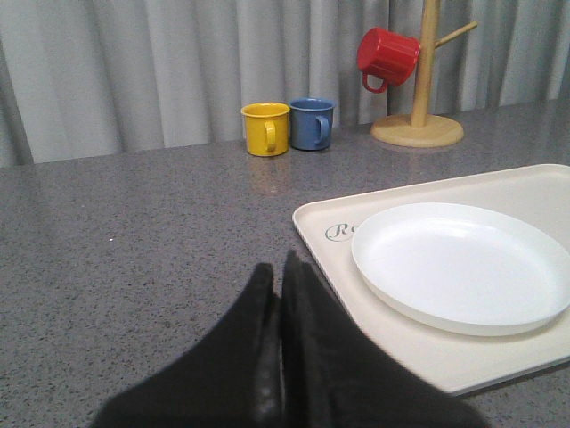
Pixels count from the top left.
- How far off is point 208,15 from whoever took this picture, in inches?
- About 27.0 in from the camera.
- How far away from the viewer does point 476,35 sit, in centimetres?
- About 80.2 cm.
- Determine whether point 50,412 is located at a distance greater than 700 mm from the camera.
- no
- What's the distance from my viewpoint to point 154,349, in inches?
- Maybe 13.0 in.
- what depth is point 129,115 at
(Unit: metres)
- The camera is 0.717 m from point 129,115.
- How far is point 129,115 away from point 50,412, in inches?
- roughly 20.4 in
